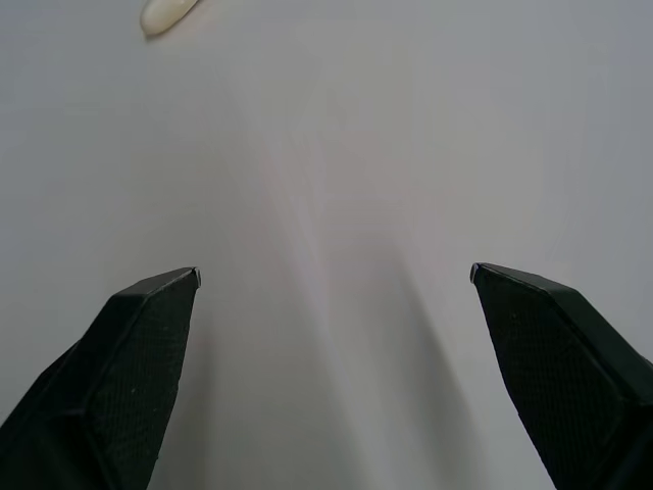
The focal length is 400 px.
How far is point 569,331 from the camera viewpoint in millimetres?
66

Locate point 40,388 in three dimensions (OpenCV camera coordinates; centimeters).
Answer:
(-4.1, 2.1, 5.8)

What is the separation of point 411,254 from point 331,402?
0.200 ft

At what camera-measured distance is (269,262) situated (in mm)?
159

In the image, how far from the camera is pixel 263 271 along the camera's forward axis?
0.157m

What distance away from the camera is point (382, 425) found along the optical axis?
12.9cm

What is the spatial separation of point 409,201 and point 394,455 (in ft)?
0.304

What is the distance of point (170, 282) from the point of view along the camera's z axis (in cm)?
8.5

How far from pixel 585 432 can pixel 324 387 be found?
86 millimetres

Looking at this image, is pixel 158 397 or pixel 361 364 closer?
pixel 158 397

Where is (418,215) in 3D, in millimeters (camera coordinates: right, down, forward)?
(39, -11, 160)

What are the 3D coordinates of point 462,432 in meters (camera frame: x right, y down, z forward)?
(0.044, 0.059, 0.125)

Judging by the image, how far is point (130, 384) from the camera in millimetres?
64

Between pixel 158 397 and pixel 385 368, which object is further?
pixel 385 368

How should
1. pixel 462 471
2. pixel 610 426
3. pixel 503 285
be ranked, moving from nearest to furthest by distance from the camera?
pixel 610 426, pixel 503 285, pixel 462 471

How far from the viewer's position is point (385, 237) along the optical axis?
158mm

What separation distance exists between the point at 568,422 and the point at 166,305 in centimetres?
7.6

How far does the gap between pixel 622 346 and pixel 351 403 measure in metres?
0.088

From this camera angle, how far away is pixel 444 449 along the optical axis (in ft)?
0.407

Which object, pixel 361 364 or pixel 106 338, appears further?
pixel 361 364

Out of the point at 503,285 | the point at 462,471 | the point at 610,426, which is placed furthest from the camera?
the point at 462,471

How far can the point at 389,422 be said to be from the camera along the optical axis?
0.129 meters

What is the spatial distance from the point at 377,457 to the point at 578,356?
0.082 meters
